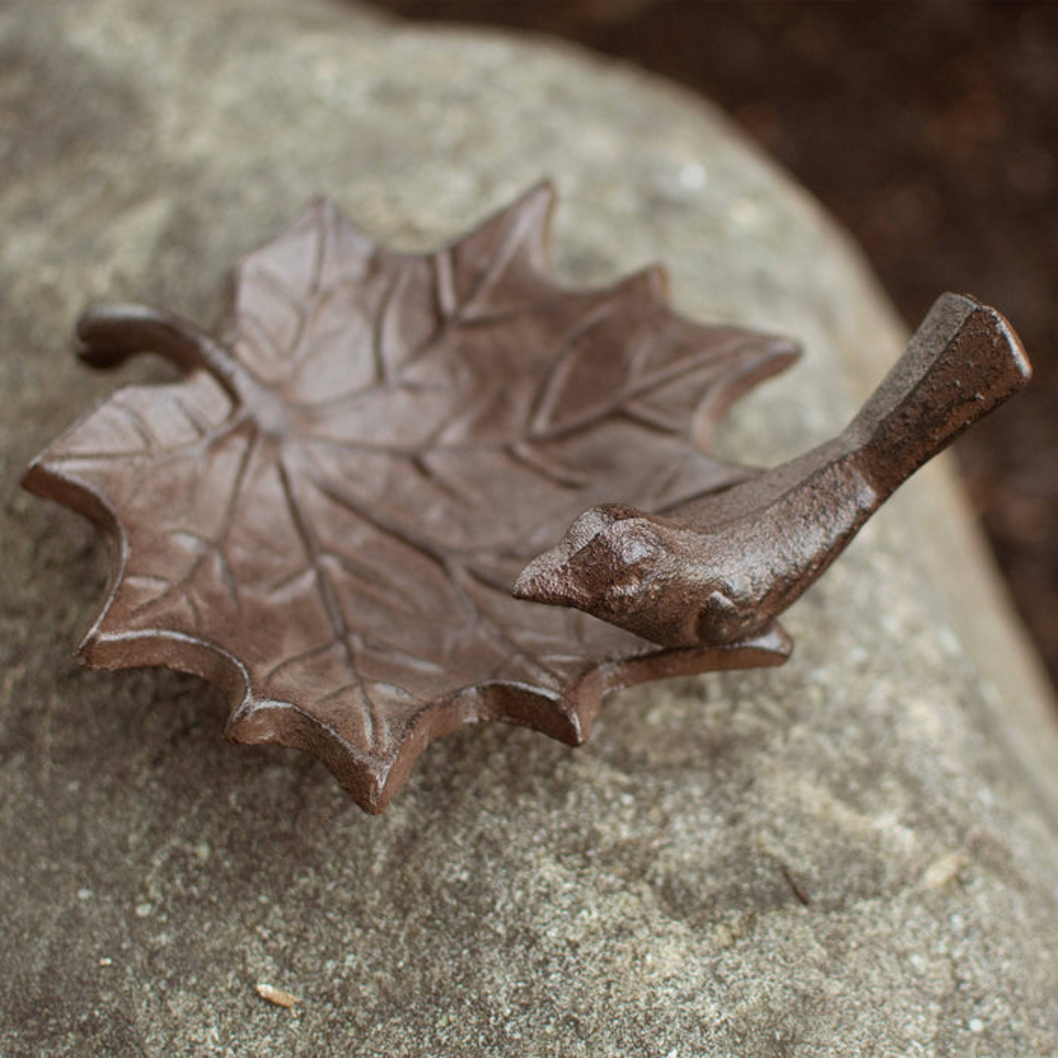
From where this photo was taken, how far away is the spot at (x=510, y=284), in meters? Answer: 0.394
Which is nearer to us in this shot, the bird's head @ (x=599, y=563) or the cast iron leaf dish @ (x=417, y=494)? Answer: bird's head
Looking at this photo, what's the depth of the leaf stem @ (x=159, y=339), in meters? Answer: 0.369
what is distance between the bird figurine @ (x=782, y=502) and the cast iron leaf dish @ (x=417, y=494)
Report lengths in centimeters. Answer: 7.9
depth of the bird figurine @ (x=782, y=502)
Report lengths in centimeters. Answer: 33.1
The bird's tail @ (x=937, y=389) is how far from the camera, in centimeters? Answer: 32.1
